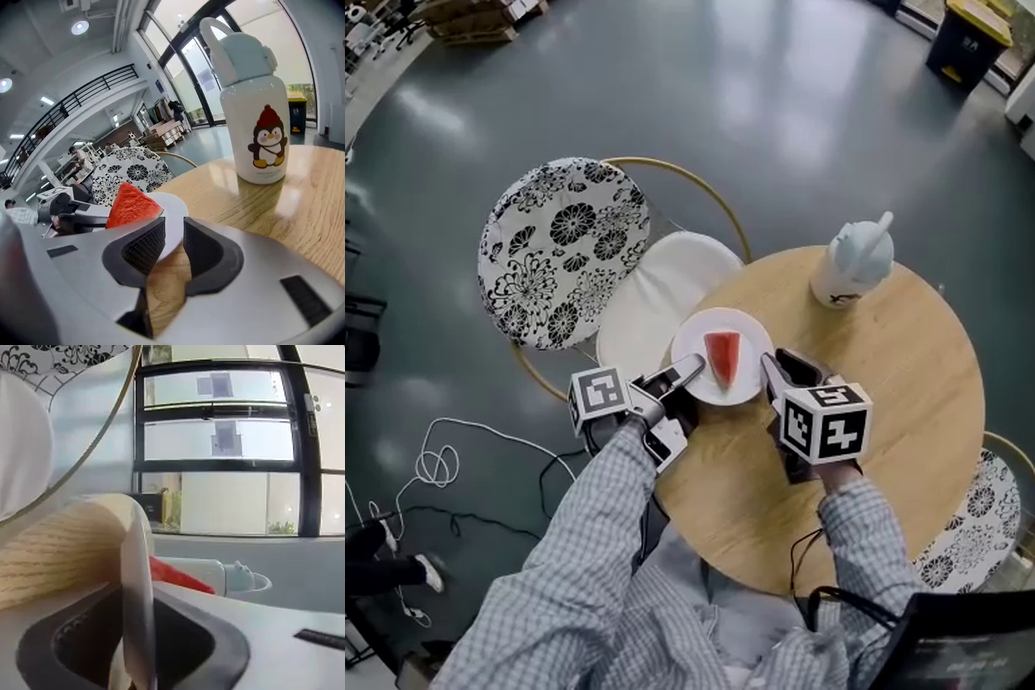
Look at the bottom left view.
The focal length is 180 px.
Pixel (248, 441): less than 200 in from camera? yes
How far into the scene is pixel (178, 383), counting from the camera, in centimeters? 235.3 cm
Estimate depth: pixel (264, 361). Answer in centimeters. 216.4 cm
